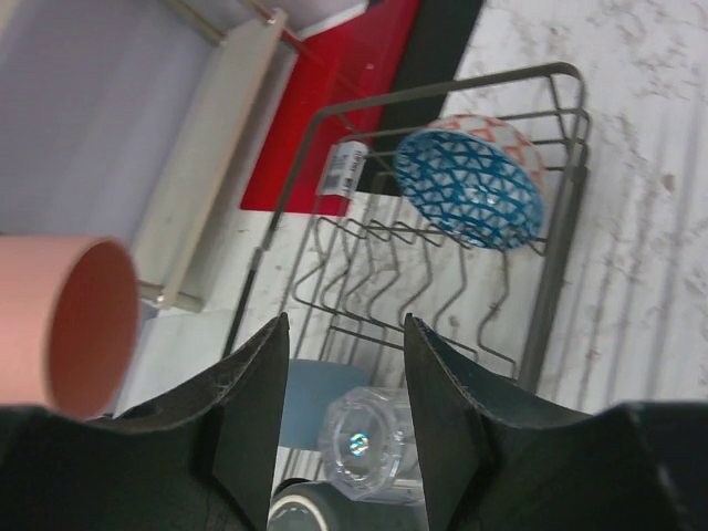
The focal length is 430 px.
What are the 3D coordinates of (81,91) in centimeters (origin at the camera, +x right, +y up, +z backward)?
(-43.3, 28.0, -68.4)

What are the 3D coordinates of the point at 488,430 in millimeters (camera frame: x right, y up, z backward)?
(19, -23, -60)

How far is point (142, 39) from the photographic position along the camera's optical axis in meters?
0.737

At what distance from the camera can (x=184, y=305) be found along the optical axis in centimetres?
64.2

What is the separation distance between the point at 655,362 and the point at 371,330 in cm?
23.7

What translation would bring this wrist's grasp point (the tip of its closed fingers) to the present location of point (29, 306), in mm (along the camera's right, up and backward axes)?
(-121, 5, -14)

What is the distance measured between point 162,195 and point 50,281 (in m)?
0.617

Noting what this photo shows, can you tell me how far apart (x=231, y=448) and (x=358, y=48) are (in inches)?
24.28

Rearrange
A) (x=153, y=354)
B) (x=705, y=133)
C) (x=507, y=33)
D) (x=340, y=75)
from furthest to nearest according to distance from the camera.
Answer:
(x=153, y=354) > (x=340, y=75) > (x=507, y=33) > (x=705, y=133)

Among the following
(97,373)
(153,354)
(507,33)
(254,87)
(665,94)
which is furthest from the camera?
(153,354)

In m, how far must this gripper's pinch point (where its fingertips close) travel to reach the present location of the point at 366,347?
0.288

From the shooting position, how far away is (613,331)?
0.975 feet

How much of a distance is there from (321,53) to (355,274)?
0.396 m

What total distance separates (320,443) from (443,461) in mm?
224

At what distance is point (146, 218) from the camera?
74.6 centimetres

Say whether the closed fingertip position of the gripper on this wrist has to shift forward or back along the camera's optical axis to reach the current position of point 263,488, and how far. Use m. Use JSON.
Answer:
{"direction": "back", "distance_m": 0.046}

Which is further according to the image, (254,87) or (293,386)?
(254,87)

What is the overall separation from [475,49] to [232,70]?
16.69 inches

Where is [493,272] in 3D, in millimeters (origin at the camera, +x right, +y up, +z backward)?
(121, -5, -369)

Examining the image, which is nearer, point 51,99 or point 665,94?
point 665,94

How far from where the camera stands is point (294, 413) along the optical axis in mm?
325

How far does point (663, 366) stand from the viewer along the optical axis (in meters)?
0.272

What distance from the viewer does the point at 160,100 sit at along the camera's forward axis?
0.770 meters

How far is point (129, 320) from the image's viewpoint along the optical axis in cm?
23.7

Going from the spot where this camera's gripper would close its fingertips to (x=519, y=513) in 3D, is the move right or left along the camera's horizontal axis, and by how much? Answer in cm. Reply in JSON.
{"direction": "right", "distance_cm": 2.4}

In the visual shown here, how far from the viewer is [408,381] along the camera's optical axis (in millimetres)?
135

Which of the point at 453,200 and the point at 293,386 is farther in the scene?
the point at 453,200
